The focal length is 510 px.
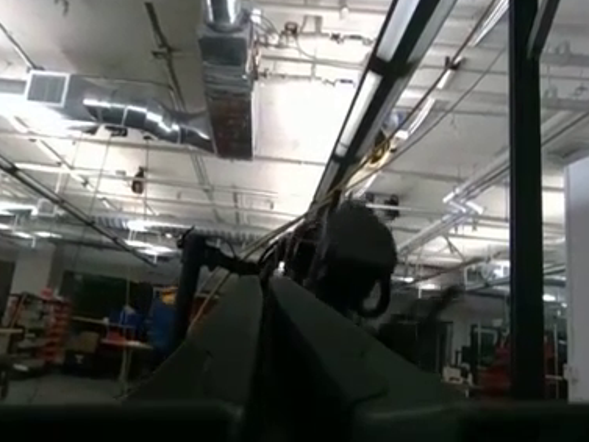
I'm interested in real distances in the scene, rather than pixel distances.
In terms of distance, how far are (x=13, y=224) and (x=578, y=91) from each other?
4737 millimetres

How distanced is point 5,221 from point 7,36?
2.368 metres

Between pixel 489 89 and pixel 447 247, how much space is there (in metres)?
2.007

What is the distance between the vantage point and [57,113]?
3129 mm

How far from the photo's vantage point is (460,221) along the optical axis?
482.9 centimetres

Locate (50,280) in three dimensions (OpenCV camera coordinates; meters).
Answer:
(-2.369, 0.583, 4.639)

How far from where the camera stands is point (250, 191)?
5.019 meters

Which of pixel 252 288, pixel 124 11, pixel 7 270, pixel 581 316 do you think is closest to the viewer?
pixel 252 288

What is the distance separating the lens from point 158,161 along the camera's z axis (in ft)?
15.290

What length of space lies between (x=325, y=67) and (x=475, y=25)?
82.3 centimetres

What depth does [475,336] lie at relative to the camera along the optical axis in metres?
4.652

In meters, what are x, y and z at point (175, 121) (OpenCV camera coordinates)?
(-0.811, -0.678, 3.346)

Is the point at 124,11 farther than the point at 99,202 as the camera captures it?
No

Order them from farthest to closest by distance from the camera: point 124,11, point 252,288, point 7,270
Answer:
point 7,270 → point 124,11 → point 252,288

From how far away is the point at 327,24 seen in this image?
8.969 feet

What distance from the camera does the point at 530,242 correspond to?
62.5cm

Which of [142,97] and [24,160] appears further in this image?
[24,160]

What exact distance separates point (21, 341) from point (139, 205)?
169.5 centimetres

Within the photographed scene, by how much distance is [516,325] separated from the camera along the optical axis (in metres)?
0.609

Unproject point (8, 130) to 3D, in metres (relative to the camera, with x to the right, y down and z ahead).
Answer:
(-2.502, -0.793, 4.095)

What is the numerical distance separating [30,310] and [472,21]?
4258 mm

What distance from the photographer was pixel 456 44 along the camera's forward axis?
287.8 cm

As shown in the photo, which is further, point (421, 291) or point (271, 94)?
point (421, 291)
